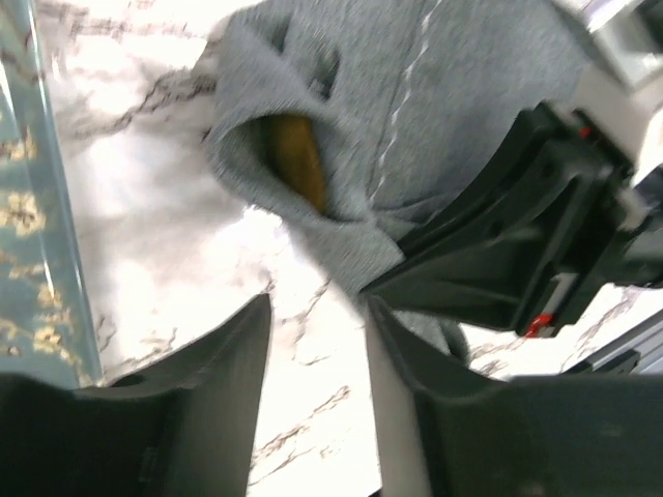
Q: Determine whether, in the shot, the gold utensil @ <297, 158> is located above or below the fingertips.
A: above
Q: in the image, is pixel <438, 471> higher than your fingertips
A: no
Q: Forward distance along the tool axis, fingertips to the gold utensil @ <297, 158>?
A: 51 mm
